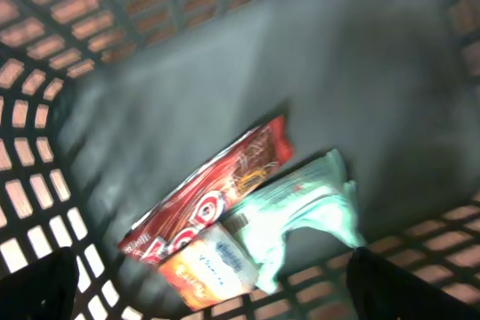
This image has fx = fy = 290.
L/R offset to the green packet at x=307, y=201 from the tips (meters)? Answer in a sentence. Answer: Taken left-right from the claw, the green packet at x=307, y=201 is located 0.074m right.
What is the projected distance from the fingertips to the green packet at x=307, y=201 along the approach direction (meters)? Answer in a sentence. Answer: The approach-axis offset between the TCP and the green packet at x=307, y=201 is 0.114m.
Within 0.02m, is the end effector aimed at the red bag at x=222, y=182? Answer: no
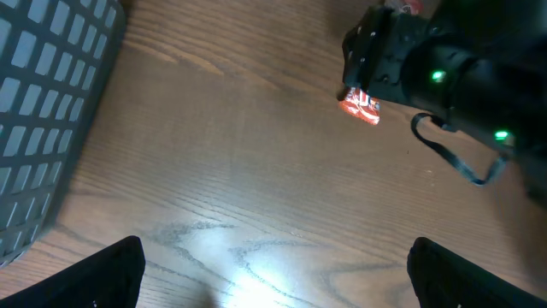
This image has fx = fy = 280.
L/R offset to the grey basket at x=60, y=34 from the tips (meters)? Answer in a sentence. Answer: Taken left-right from the claw, the grey basket at x=60, y=34 is located 0.185m left.
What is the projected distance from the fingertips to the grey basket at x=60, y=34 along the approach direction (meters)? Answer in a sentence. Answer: The approach-axis offset between the TCP and the grey basket at x=60, y=34 is 0.185m.
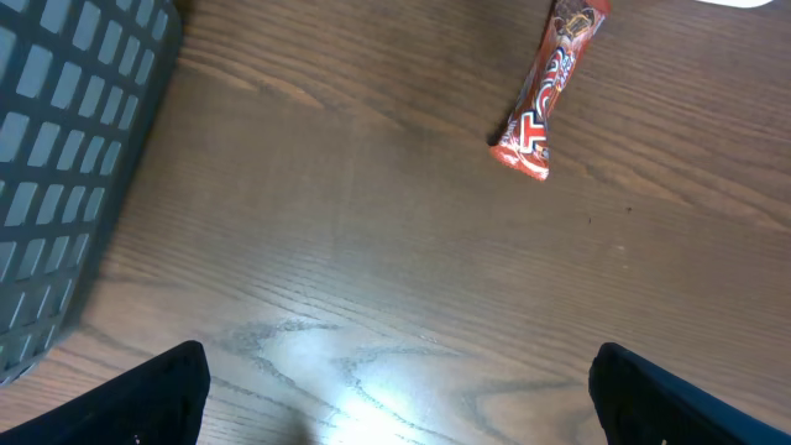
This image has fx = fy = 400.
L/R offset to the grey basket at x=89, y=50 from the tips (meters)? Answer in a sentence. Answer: Taken left-right from the claw, the grey basket at x=89, y=50 is located 0.185m left.
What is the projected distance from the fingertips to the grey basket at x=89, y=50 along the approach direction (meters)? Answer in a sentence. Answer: The approach-axis offset between the TCP and the grey basket at x=89, y=50 is 0.187m.
